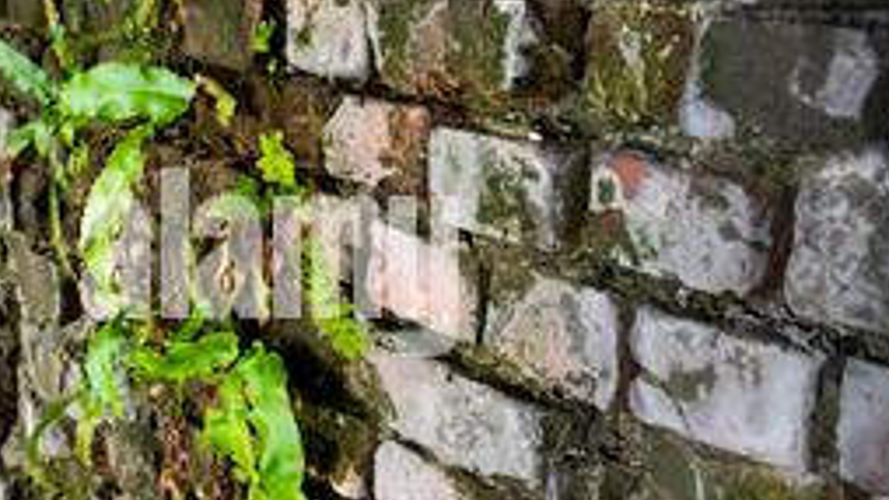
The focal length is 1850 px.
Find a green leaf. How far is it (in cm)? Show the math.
Location: (110, 215)
Edges: (99, 302), (134, 131)
Apparent size = √((134 − 99)² + (302 − 131)²) = 175 px
Actual size ≈ 20.2 cm
Depth = focal length × actual size ÷ apparent size = 1850 × 20.2 ÷ 175 = 213.5 cm
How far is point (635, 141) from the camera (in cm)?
162.6
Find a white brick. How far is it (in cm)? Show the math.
Location: (722, 389)
Edges: (631, 347), (806, 428)
Apparent size = √((806 − 631)² + (428 − 347)²) = 193 px
Actual size ≈ 16.3 cm
Depth = focal length × actual size ÷ apparent size = 1850 × 16.3 ÷ 193 = 156.2 cm
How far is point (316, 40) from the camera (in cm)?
196.0
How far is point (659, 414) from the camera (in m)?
1.628
